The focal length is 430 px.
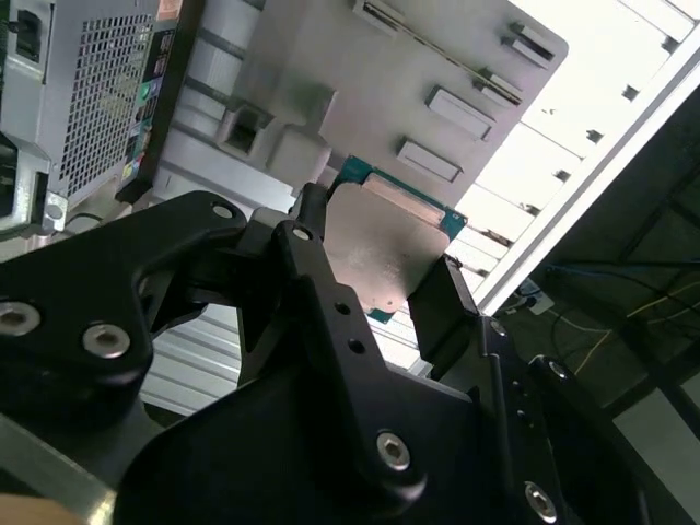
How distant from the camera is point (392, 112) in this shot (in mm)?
355

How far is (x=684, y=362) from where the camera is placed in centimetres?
154.1

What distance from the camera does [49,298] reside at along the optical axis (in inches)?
2.43

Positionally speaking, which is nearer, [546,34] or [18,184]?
[18,184]

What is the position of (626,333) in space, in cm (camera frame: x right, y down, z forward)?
(94.6, 24.8, 146.0)

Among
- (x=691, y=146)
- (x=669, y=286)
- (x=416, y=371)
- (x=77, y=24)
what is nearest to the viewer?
(x=77, y=24)

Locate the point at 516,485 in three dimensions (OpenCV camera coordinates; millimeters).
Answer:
(27, 35, 68)

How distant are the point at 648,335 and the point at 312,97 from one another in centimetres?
162.5

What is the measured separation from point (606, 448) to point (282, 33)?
13.23 inches

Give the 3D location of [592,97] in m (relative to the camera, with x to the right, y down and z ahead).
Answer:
(0.200, -0.133, 0.351)

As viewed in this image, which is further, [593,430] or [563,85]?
[563,85]

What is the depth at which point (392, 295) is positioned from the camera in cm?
15.4

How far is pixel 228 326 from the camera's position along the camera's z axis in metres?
0.495

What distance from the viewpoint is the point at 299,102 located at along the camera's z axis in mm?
354

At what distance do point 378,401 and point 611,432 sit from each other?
0.207 ft

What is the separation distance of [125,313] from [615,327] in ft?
5.634

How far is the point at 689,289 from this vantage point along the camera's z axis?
55.43 inches

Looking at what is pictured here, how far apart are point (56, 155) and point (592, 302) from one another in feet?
5.118

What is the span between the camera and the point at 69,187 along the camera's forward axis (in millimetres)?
268

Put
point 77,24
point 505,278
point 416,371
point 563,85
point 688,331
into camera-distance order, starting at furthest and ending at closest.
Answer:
point 688,331, point 416,371, point 505,278, point 563,85, point 77,24

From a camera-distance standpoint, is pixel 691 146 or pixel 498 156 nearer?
pixel 498 156

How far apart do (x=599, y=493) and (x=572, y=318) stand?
160.8 cm

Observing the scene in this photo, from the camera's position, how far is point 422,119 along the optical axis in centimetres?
35.7
